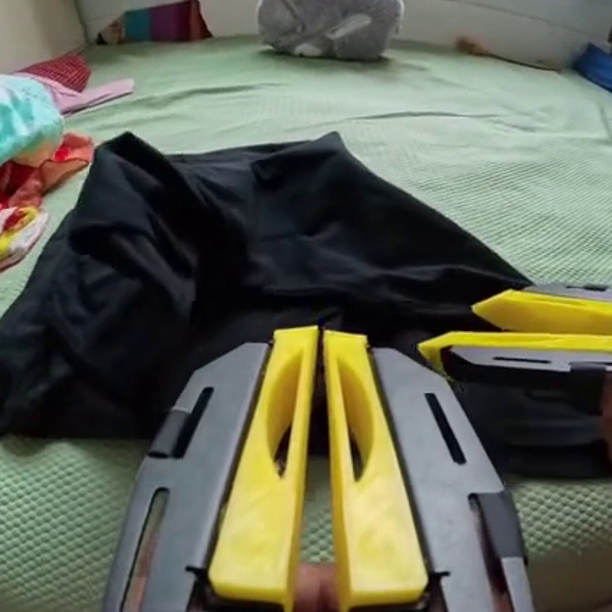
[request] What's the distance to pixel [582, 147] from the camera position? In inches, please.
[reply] approximately 28.4in
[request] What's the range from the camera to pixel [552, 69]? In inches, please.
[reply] approximately 55.7in
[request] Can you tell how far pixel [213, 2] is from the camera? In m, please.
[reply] approximately 1.397m
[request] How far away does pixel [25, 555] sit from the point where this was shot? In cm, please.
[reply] approximately 23.2cm
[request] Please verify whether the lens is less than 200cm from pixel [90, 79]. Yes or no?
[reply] yes
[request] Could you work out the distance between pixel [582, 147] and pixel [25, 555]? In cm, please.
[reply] approximately 109.2cm
